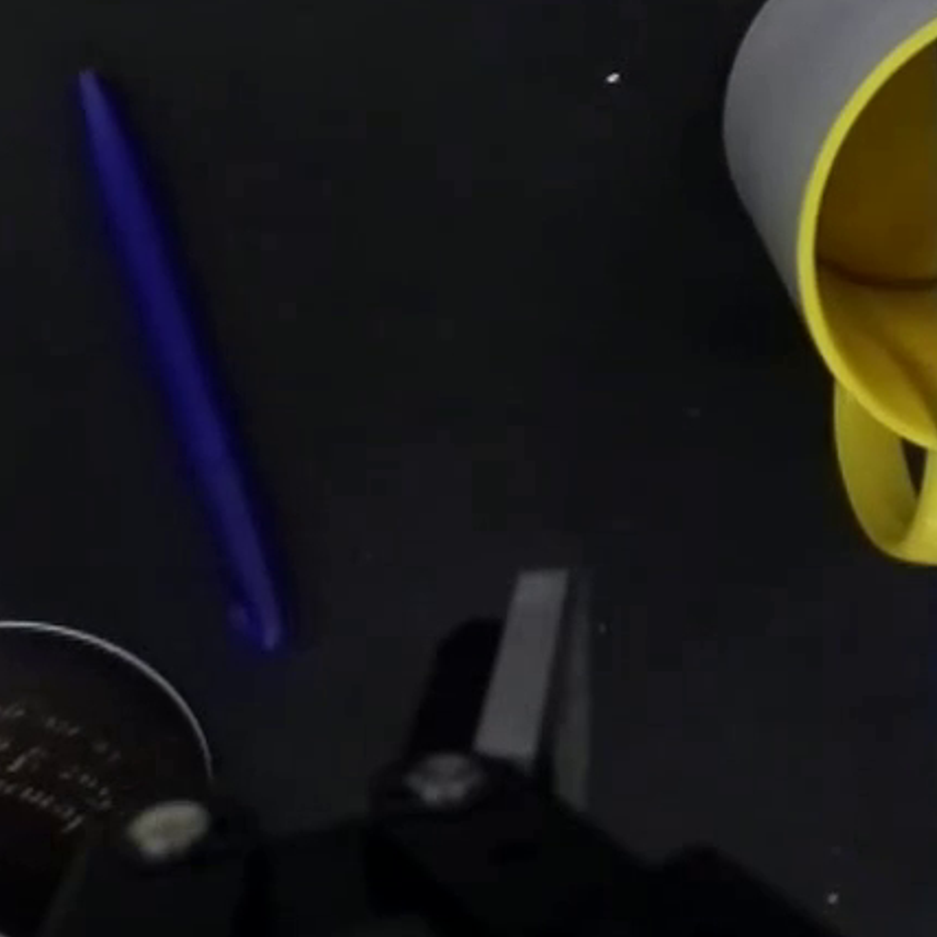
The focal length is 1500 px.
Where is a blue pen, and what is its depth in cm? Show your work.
Location: (216, 461)
Edge pixels: (90, 71), (272, 651)
Apparent size = √((272 − 90)² + (651 − 71)²) = 608 px
Physical size ≈ 13.9 cm
Depth = focal length × physical size ÷ apparent size = 1500 × 13.9 ÷ 608 = 34.3 cm
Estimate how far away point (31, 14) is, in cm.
30.4
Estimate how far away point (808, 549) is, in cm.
37.6
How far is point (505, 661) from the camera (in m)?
0.138
